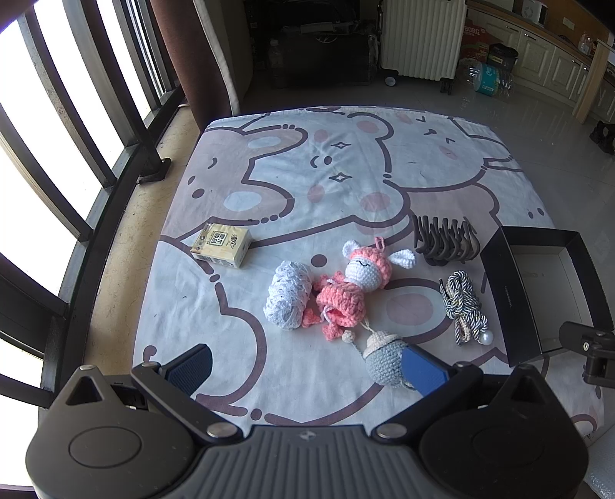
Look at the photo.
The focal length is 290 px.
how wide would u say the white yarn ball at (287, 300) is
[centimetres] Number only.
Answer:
4.9
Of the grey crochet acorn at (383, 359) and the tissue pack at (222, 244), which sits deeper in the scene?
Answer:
tissue pack
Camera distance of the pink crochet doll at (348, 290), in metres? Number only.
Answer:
0.309
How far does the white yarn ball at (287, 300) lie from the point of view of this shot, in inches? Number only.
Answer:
12.6
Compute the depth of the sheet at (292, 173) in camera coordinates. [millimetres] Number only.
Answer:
474
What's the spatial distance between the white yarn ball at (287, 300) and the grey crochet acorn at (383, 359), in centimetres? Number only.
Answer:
12.2
